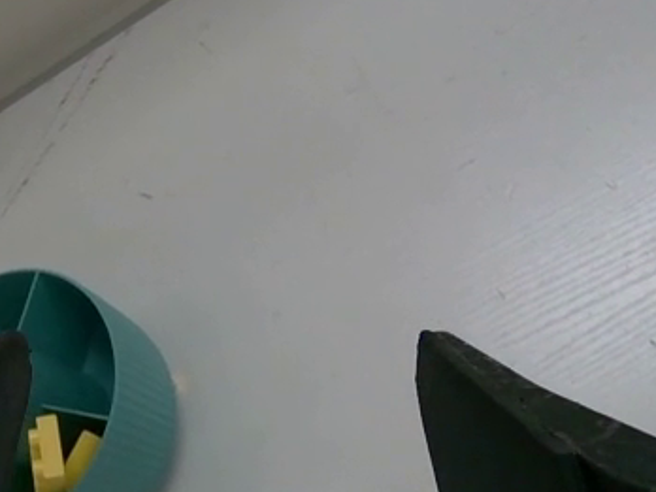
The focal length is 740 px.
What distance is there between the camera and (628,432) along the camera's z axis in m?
0.10

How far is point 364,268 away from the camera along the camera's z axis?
17.96 inches

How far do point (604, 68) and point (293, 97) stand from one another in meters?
0.20

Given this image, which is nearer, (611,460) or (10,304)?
(611,460)

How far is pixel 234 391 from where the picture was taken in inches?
17.48

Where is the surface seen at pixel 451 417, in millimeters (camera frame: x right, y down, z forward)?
(20, 29, 125)

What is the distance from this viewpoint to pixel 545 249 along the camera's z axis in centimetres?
43.3

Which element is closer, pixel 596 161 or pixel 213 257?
pixel 596 161

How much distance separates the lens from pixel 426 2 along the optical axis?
1.732 feet

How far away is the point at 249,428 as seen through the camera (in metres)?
0.43

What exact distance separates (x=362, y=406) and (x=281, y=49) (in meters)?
0.27

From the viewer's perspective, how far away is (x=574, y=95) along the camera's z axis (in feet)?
1.54

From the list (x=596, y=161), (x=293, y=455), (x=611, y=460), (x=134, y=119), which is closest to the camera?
(x=611, y=460)

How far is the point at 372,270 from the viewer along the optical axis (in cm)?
45.4

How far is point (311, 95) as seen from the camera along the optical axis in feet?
1.71

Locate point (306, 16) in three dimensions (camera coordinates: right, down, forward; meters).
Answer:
(-0.017, -0.170, 0.553)

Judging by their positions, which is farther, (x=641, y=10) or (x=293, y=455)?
(x=641, y=10)

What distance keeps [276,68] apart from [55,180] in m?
0.19

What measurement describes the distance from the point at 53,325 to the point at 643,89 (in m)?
0.37

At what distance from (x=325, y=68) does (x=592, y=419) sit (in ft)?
1.50

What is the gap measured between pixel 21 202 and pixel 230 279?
0.20 metres

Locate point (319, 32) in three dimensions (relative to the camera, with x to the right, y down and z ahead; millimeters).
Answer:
(-7, -154, 542)

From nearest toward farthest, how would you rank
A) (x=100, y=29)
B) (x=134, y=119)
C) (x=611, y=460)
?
(x=611, y=460) → (x=134, y=119) → (x=100, y=29)
